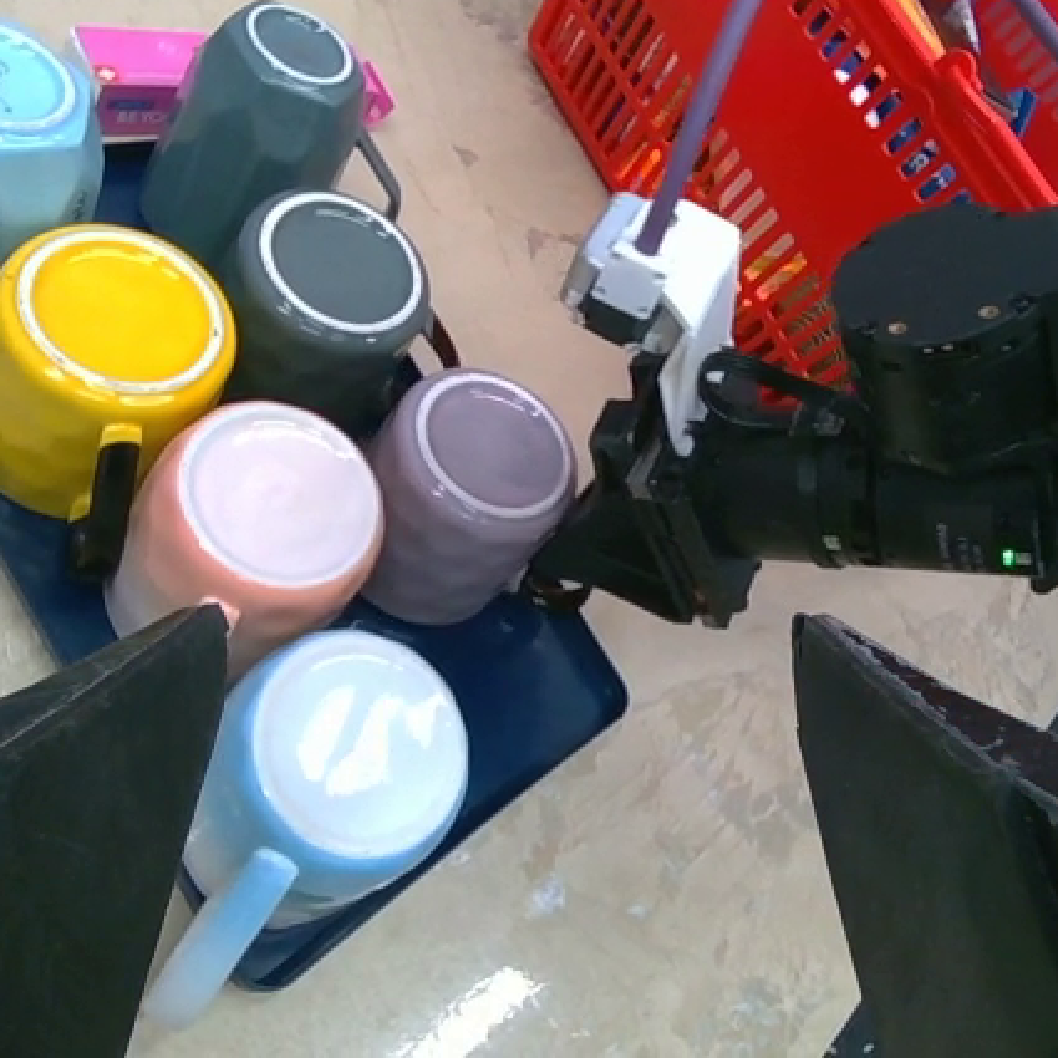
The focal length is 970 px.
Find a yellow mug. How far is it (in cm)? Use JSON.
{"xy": [103, 349], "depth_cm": 33.2}
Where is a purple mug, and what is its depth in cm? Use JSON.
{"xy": [474, 459], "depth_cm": 39.4}
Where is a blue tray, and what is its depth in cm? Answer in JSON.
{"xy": [533, 683], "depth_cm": 46.0}
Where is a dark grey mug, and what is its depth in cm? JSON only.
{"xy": [270, 110], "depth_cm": 40.2}
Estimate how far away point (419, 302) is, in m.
0.417
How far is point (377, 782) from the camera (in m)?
0.305
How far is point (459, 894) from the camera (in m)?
0.397
